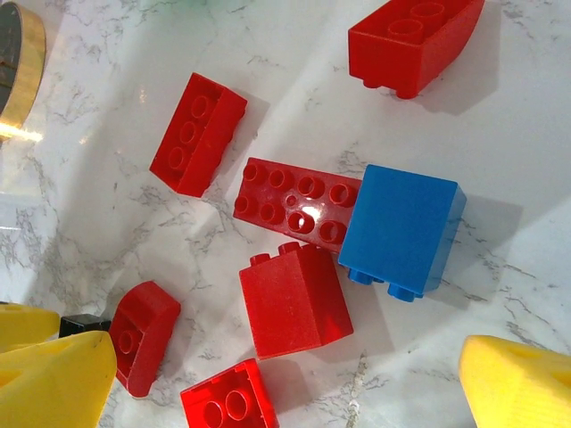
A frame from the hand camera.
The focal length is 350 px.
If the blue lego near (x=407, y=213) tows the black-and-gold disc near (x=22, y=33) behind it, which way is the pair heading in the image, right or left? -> right
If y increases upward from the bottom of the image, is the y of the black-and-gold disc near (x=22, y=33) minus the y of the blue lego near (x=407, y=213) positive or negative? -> positive
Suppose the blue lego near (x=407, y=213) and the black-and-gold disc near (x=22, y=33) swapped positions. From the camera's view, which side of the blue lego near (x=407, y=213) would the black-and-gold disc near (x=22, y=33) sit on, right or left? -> right
